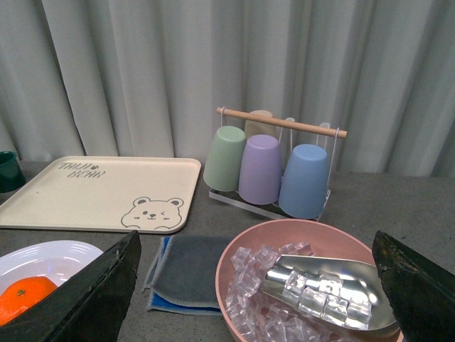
Input: Does the orange lie closer than 70 cm to the tips of the claw? Answer in JSON.
Output: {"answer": true}
Input: What side-to-side motion aligns the claw with the cup rack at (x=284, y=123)? [centimetres] Answer in JSON. Count right as positive.
Output: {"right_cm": 9.3}
Input: Would the gripper still be short of the cup rack after advancing 80 cm in the direction it points? Answer in JSON.
Output: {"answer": false}
